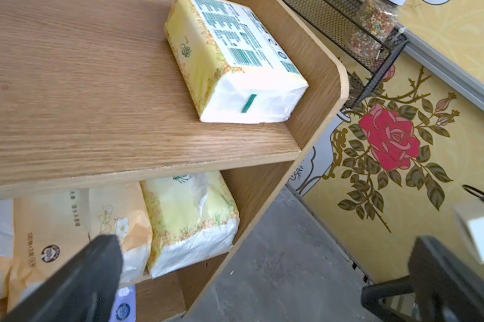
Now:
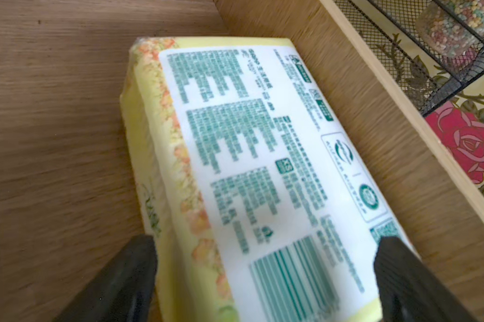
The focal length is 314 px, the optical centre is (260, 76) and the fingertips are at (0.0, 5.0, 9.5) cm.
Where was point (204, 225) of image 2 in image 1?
[210, 36]
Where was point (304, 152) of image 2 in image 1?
[252, 34]
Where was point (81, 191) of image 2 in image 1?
[148, 55]
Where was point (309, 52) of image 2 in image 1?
[259, 12]
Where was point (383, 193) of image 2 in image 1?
[290, 58]
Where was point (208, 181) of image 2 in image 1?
[211, 28]
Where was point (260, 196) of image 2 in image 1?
[232, 37]
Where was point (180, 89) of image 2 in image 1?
[198, 6]
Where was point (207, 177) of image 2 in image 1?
[211, 27]
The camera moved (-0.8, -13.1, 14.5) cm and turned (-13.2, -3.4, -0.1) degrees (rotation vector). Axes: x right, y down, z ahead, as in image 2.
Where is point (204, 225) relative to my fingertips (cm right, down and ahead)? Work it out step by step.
Same point in image 1: (210, 36)
Lens distortion: small
Without the rotation = (210, 36) rotated by (13.2, 3.4, 0.1) degrees = (227, -41)
Disparity in y = -41 − 225 = -266 px
Pixels from centre = -41 − 76 = -117 px
Depth = (focal length × move down − pixels from centre × move ahead) ÷ disparity = (314 × (-13.1) − (-117) × 14.5) ÷ (-266) = (-4113.4 − (-1696.5)) ÷ (-266) = -2416.9 ÷ (-266) = 9.1 cm
Right of the camera ≈ -1.6 cm
Down from the camera ≈ 4.0 cm
From the fingertips = (right, down, depth) − fingertips = (-1.6, 4.0, 9.1) − (0.0, 5.0, 9.5) = (-1.6, -1.0, -0.4) cm
Between the fingers? maybe
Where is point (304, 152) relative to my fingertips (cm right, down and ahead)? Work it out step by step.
Same point in image 1: (252, 34)
Lens distortion: small
Without the rotation = (252, 34) rotated by (13.2, 3.4, 0.1) degrees = (271, -43)
Disparity in y = -43 − 152 = -195 px
Pixels from centre = -43 − 76 = -119 px
Depth = (focal length × move down − pixels from centre × move ahead) ÷ disparity = (314 × (-13.1) − (-119) × 14.5) ÷ (-195) = (-4113.4 − (-1725.5)) ÷ (-195) = -2387.9 ÷ (-195) = 12.2 cm
Right of the camera ≈ 1.7 cm
Down from the camera ≈ 2.8 cm
From the fingertips = (right, down, depth) − fingertips = (1.7, 2.8, 12.2) − (0.0, 5.0, 9.5) = (1.7, -2.2, 2.7) cm
Between the fingers? no
